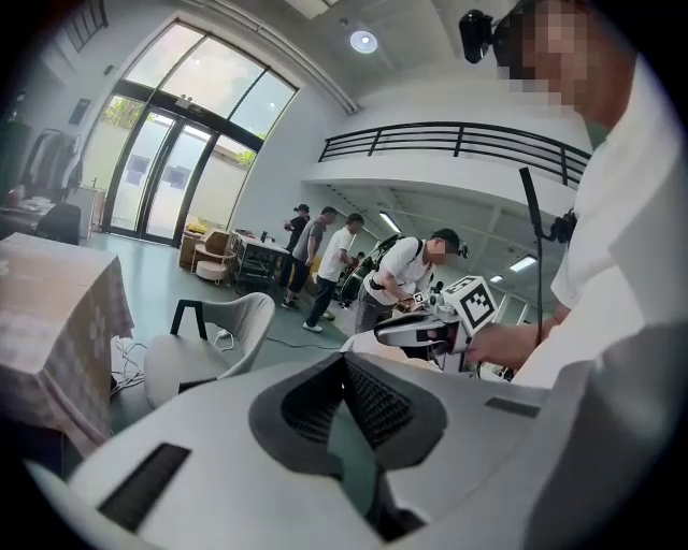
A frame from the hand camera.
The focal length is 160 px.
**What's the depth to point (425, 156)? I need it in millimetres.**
About 1855mm from the camera.

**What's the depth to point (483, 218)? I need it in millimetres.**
About 2237mm from the camera.

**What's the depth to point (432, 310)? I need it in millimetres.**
About 245mm from the camera.

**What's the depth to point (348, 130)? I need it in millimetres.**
About 3172mm from the camera.

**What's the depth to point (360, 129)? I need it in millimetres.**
About 2933mm from the camera.

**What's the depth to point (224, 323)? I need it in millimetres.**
About 696mm from the camera.

